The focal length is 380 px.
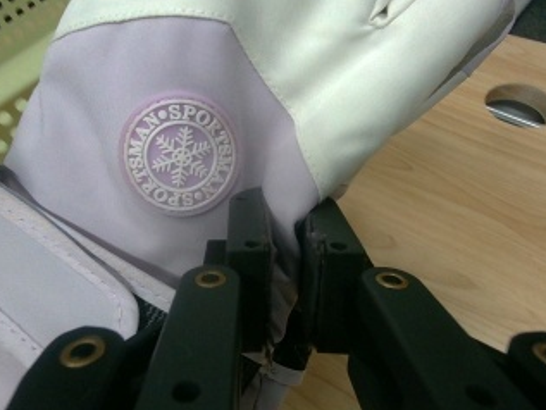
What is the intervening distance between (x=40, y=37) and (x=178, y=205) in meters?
0.448

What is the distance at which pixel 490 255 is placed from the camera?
0.244m

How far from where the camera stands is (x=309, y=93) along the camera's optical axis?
9.3cm

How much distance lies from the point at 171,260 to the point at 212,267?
0.030 m

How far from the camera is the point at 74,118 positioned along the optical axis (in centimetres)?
9.2

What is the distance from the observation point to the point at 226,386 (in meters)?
0.048

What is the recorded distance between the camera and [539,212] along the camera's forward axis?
0.259 m

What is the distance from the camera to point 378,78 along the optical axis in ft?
0.293

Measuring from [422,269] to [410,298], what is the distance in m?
0.189

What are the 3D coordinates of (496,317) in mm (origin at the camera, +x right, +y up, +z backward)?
(127, -64, -223)

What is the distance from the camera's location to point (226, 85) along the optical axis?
91mm

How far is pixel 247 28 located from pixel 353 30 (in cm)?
2.5

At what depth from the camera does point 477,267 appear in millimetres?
240

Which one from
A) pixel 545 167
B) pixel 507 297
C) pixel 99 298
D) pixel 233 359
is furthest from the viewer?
pixel 545 167

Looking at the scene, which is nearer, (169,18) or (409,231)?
(169,18)

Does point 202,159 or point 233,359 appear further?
point 202,159

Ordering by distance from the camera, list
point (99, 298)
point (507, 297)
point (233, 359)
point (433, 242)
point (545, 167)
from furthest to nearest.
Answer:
point (545, 167) > point (433, 242) > point (507, 297) > point (99, 298) > point (233, 359)

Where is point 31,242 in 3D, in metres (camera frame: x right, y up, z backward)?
(-0.058, -0.009, -0.085)

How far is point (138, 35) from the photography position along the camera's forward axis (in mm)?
86

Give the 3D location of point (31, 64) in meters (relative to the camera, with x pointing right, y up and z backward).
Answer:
(-0.267, 0.156, -0.391)

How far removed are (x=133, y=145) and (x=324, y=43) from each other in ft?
0.173

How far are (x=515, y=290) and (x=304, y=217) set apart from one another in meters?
0.196

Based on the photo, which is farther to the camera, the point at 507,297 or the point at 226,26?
the point at 507,297
